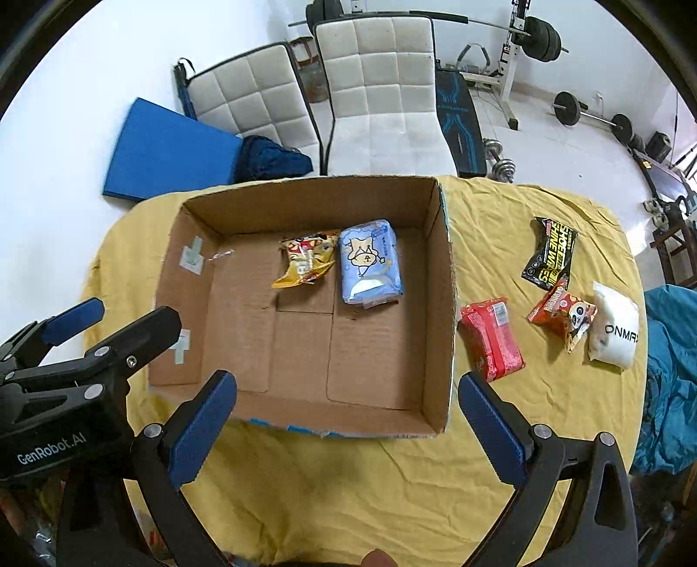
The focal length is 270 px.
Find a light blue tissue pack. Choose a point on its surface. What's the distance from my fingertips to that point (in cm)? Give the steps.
Where the fingertips would meet: at (347, 369), depth ≈ 12.9 cm
Light blue tissue pack: at (370, 262), depth ≈ 31.7 cm
Ahead = object depth - fingertip depth = 31.7 - 12.9 = 18.8 cm
Right of the fingertips ≈ 3.0 cm
Down from the fingertips ≈ -7.5 cm
Distance = √(ahead² + right² + down²) = √(18.8² + 3.0² + (-7.5)²) = 20.5 cm
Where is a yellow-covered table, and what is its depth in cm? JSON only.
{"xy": [501, 227], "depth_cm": 34.1}
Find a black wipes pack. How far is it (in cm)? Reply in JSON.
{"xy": [550, 253], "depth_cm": 30.3}
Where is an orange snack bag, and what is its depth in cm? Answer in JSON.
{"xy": [562, 312], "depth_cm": 25.9}
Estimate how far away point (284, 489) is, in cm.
28.7
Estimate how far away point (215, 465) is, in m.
0.305
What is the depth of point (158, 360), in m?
0.274
